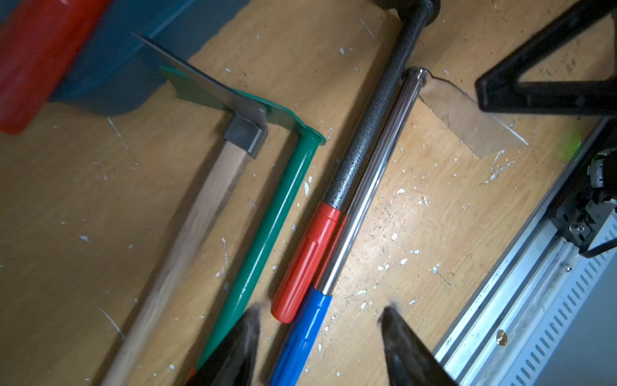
Input: Say the move that gets the fingers lined up with the blue grip @ (305, 327). Round it.
Output: 1 centimetre left and 11 centimetres down to line up with the blue grip @ (305, 327).
Input: How far in front of the tool tip does the blue grip @ (305, 327) sit along the gripper's axis, ignoring sideways offset? Round it.
Output: 7 centimetres along the approach axis.
